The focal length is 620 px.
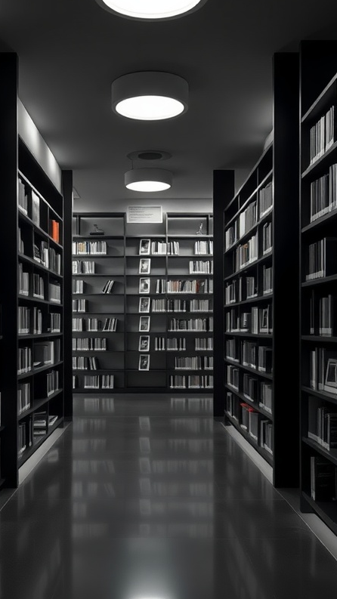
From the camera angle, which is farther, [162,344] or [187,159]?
[162,344]

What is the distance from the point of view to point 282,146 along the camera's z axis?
4.97 metres

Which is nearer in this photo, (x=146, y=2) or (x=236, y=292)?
(x=146, y=2)

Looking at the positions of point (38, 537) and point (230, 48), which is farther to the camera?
point (230, 48)

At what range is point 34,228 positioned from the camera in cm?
611

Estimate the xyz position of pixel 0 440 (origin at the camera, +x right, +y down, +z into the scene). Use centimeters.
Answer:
(-131, 110, 472)

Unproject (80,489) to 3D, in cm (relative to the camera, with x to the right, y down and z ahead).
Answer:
(-68, 148, 471)

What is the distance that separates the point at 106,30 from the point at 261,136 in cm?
311

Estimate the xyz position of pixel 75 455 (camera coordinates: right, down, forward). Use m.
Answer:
(-0.92, 1.54, 5.99)

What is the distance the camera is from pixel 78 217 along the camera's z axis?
1226 cm

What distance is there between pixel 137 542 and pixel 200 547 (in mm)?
368

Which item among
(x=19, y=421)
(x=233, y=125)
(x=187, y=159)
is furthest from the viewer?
(x=187, y=159)

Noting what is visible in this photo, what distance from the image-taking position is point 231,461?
584 cm

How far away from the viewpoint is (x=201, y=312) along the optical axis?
12.0 metres

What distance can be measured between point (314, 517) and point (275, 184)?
2.55 meters

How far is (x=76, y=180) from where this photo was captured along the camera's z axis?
969cm

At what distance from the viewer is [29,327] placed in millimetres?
5932

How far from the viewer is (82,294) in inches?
471

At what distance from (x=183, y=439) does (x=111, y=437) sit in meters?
0.84

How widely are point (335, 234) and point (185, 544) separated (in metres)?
2.33

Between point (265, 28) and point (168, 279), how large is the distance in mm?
7619

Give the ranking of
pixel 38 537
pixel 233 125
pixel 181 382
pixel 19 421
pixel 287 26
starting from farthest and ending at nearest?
pixel 181 382 > pixel 233 125 > pixel 19 421 > pixel 287 26 > pixel 38 537

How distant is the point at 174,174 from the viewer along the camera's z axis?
9337 mm
